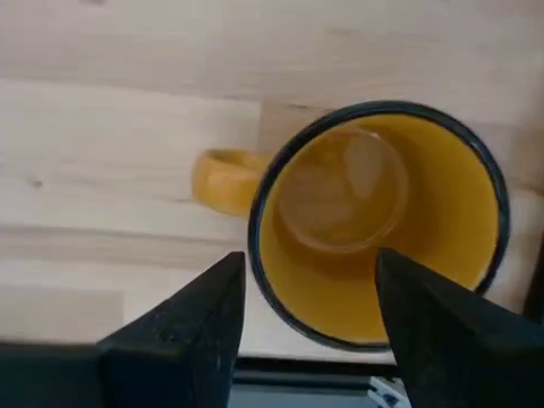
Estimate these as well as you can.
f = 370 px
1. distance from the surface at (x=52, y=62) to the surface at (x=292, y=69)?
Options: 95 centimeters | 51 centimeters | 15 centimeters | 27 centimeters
15 centimeters
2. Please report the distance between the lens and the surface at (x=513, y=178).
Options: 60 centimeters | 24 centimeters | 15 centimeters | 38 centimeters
24 centimeters
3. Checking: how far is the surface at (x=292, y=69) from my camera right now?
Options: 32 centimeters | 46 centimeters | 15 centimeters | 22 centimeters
22 centimeters
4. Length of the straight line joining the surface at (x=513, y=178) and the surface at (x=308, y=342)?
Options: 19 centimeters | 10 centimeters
19 centimeters
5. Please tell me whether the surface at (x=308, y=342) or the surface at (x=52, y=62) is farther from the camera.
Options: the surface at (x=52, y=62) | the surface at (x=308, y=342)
the surface at (x=308, y=342)
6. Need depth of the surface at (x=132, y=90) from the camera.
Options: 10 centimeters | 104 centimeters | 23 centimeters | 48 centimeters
23 centimeters
